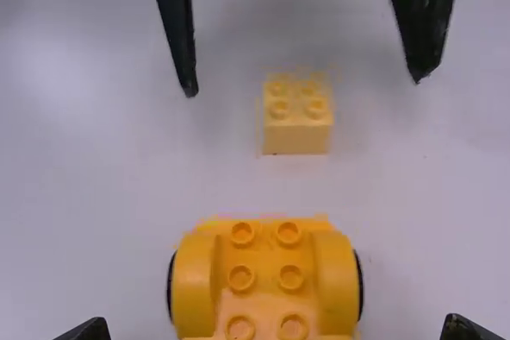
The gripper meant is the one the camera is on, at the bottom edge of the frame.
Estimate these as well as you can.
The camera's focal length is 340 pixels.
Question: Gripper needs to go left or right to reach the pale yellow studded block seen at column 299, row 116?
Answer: right

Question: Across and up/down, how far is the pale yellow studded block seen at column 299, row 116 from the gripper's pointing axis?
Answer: right: 0.010 metres, up: 0.044 metres

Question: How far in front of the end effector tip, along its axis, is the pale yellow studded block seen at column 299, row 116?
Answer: 0.088 metres

